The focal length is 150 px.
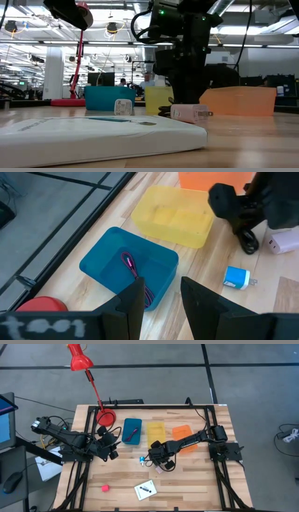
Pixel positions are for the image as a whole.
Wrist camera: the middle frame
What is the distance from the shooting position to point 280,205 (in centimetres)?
18.3

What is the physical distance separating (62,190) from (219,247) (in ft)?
8.351

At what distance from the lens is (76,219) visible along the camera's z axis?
1829mm

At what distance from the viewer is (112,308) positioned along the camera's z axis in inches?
2.45

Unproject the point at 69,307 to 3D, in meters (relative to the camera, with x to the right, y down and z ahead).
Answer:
(-0.189, 0.118, 0.352)

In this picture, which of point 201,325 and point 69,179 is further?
point 69,179

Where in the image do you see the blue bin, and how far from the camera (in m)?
(128, 265), 0.359 m

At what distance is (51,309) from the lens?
32.7 cm

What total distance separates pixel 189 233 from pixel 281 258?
0.198 metres

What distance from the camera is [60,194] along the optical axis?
216.5cm

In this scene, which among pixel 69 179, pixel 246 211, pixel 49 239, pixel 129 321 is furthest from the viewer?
pixel 69 179

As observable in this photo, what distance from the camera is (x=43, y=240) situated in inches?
69.04

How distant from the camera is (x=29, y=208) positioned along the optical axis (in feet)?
7.055

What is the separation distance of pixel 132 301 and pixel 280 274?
1.152ft

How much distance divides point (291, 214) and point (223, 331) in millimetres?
203

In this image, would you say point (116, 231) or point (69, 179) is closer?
point (116, 231)

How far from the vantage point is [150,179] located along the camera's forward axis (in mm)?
533

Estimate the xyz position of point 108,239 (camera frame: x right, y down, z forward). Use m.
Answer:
(-0.100, -0.044, 0.364)
